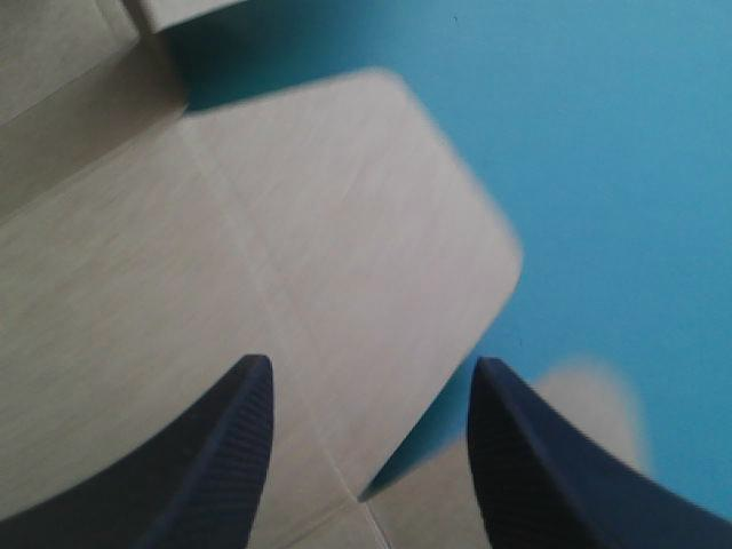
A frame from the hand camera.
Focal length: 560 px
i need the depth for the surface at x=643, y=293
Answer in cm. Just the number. 31
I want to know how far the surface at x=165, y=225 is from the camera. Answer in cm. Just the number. 33
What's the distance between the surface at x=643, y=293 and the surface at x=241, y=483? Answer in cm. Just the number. 27
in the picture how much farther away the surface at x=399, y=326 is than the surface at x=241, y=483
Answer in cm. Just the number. 20
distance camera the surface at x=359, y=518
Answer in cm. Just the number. 25
